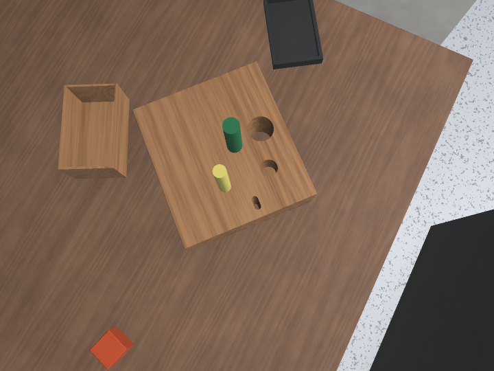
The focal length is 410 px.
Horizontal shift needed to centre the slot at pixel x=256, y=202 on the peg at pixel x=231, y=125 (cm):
6.8
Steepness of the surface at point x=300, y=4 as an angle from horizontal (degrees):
0
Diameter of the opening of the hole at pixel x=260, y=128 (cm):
2.9
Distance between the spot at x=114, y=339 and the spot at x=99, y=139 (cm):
23.6
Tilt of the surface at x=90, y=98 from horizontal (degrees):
89
